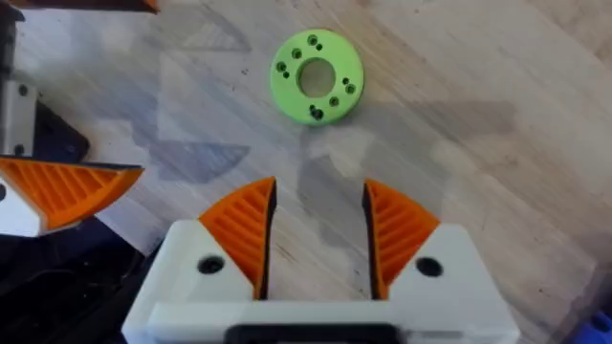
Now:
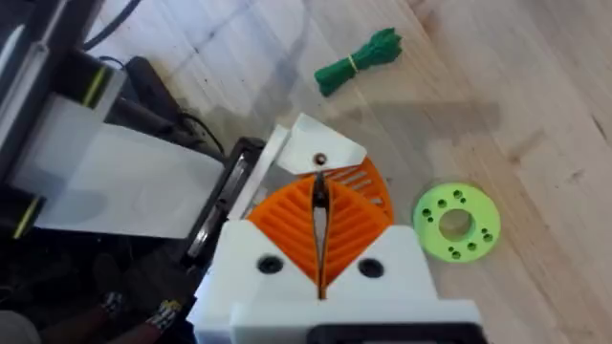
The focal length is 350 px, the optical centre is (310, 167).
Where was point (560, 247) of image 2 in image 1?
[447, 77]
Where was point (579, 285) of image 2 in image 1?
[482, 112]
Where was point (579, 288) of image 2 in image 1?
[483, 115]
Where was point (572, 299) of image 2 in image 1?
[481, 131]
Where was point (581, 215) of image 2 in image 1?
[454, 32]
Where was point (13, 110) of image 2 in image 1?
out of view
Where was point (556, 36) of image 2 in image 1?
out of view
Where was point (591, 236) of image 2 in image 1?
[473, 52]
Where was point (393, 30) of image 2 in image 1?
out of view
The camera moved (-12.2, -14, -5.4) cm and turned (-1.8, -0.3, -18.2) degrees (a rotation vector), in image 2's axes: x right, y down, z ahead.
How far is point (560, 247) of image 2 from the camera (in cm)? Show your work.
Match in image 1: (447, 77)
Lens distortion: small
With the camera's turn undone = (447, 77) rotated by (1.8, 0.3, 18.2) degrees = (473, 113)
Shift in y = 113 - 247 = -134 px
Pixels from centre = 113 - 167 = -54 px
Depth = (focal length * move down - pixels from centre * move ahead) / shift = (350 * (-14) - (-54) * (-5.4)) / (-134) = (-4900 - 291.6) / (-134) = -5191.6 / (-134) = 38.7 cm
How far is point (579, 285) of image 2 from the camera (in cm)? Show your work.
Match in image 1: (482, 112)
Lens distortion: small
With the camera's turn undone = (482, 112) rotated by (1.8, 0.3, 18.2) degrees = (495, 158)
Shift in y = 158 - 285 = -127 px
Pixels from centre = 158 - 167 = -9 px
Depth = (focal length * move down - pixels from centre * move ahead) / shift = (350 * (-14) - (-9) * (-5.4)) / (-127) = (-4900 - 48.6) / (-127) = -4948.6 / (-127) = 39.0 cm
